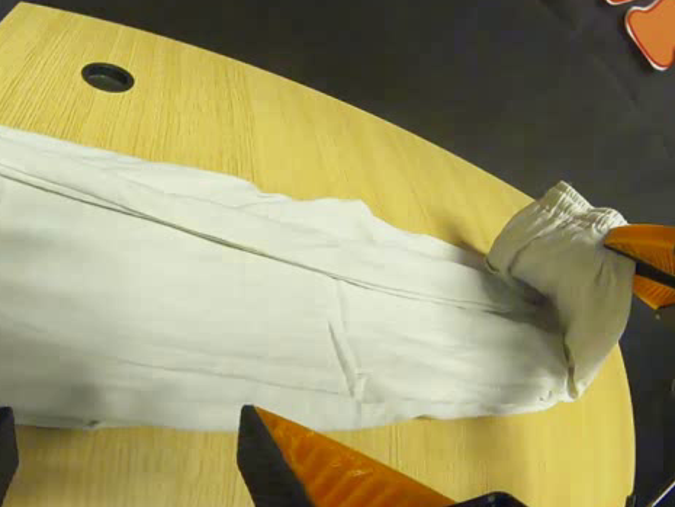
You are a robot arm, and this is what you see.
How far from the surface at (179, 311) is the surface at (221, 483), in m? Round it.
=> 0.13 m
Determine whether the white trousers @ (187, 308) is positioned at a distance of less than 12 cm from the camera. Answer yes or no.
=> no
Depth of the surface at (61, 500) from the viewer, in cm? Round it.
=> 17 cm
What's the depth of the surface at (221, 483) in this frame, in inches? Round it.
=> 9 in
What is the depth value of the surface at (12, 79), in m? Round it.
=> 0.32 m
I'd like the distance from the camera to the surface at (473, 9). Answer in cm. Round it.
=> 49 cm
